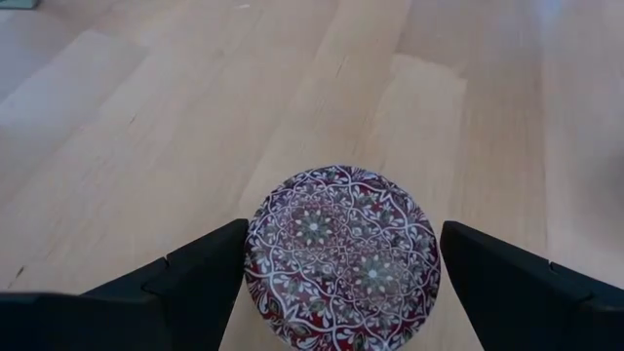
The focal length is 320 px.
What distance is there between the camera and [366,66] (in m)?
0.202

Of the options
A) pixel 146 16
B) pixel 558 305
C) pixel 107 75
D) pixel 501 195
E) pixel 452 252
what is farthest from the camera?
pixel 146 16

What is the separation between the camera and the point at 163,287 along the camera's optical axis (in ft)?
0.198

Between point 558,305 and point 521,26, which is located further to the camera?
point 521,26

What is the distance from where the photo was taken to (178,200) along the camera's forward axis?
14.9 centimetres

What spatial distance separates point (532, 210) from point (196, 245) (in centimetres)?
16.2

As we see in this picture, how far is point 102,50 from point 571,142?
288 millimetres

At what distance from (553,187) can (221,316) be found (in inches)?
6.92

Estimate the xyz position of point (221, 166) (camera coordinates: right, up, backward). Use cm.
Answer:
(-4.7, 0.6, -16.0)

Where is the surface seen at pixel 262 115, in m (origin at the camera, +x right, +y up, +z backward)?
(-0.029, 0.035, -0.177)

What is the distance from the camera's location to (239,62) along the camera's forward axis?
19.6 centimetres

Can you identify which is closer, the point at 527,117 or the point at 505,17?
the point at 527,117

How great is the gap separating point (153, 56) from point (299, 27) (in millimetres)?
97

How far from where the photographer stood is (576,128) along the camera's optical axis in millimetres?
189

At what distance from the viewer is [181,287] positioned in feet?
0.211

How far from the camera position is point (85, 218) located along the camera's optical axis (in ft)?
0.464

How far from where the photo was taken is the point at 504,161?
0.173 metres

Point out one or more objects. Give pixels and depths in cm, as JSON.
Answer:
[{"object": "mauve patterned candle stick holder", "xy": [340, 268], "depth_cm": 9.5}]
